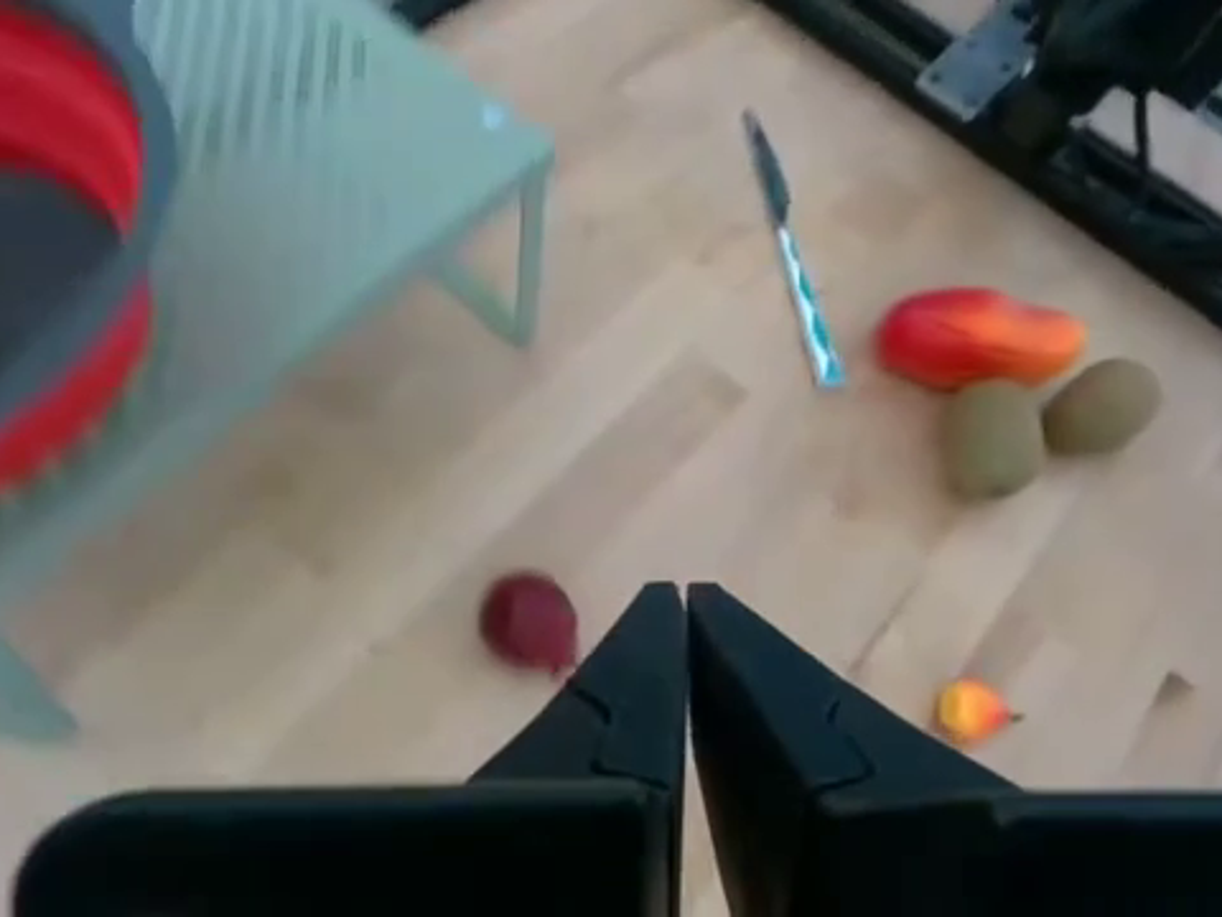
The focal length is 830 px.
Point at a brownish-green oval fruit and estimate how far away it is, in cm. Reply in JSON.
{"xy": [1101, 408], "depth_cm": 48.5}
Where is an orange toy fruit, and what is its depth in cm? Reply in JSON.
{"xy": [966, 334], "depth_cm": 48.1}
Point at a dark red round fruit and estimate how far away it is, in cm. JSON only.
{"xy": [530, 622], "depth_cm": 38.6}
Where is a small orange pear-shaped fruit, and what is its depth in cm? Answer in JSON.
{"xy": [971, 709], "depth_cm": 42.0}
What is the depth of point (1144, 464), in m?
0.521
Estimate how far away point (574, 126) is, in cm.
56.6
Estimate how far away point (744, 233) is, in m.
0.549
